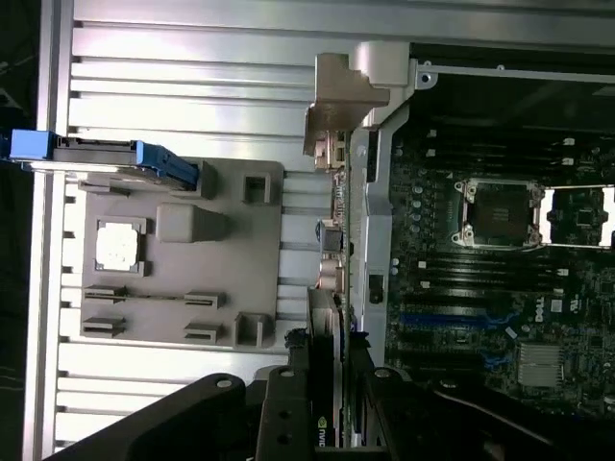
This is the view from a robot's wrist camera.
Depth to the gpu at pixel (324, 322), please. Around 15 cm.
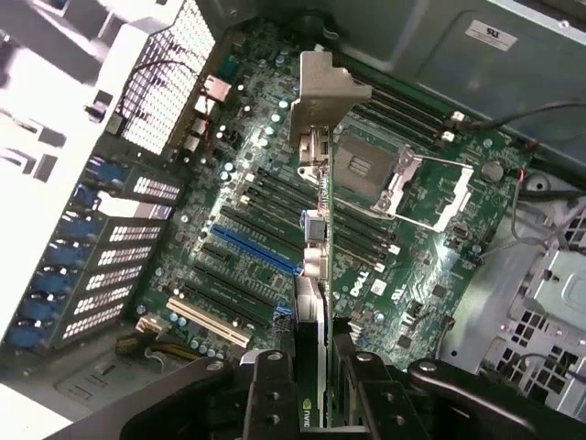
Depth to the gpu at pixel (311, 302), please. Around 15 cm.
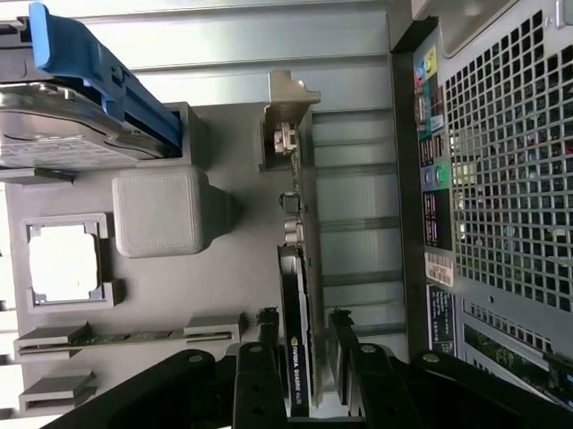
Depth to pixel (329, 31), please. Around 25 cm.
